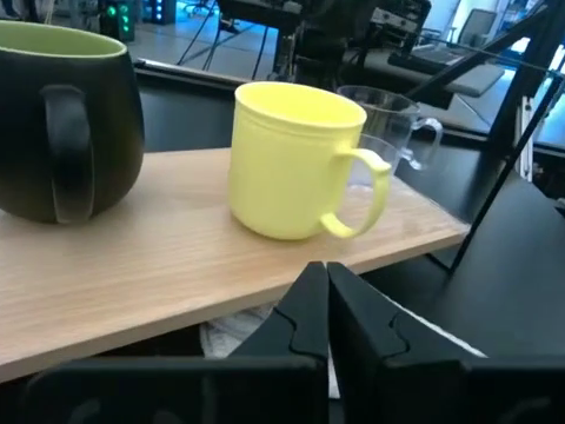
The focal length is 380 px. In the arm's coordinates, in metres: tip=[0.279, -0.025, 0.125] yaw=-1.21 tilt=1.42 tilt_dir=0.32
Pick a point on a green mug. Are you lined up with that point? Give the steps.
Green mug: pixel (41, 118)
Where the gripper would land if lowered straight down: below the picture
Gap right in the picture ≈ -0.139 m
Gap up in the picture ≈ 0.107 m
Picture right, in the arm's axes = (cos(yaw), sin(yaw)) = (cos(-1.21), sin(-1.21)) = (0.353, -0.936)
Picture up, in the arm's axes = (-sin(yaw), cos(yaw)) = (0.936, 0.353)
Move = gap right × picture right + gap up × picture up = -0.139 × (0.353, -0.936) + 0.107 × (0.936, 0.353) = (0.051, 0.168) m
New position = tip + move = (0.279, -0.025) + (0.051, 0.168) = (0.330, 0.143) m
Distance to move = √(0.051² + 0.168²) = 0.176 m
Lined up (within 0.02 m)? 0.176 ≥ 0.02, so no
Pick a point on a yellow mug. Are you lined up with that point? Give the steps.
Yellow mug: pixel (294, 159)
Where the gripper would land if lowered straight down: below the picture
Gap right in the picture ≈ -0.005 m
Gap up in the picture ≈ 0.140 m
Picture right, in the arm's axes = (cos(yaw), sin(yaw)) = (cos(-1.21), sin(-1.21)) = (0.353, -0.936)
Picture up, in the arm's axes = (-sin(yaw), cos(yaw)) = (0.936, 0.353)
Move = gap right × picture right + gap up × picture up = -0.005 × (0.353, -0.936) + 0.140 × (0.936, 0.353) = (0.129, 0.054) m
New position = tip + move = (0.279, -0.025) + (0.129, 0.054) = (0.408, 0.029) m
Distance to move = √(0.129² + 0.054²) = 0.140 m
Lined up (within 0.02 m)? 0.140 ≥ 0.02, so no
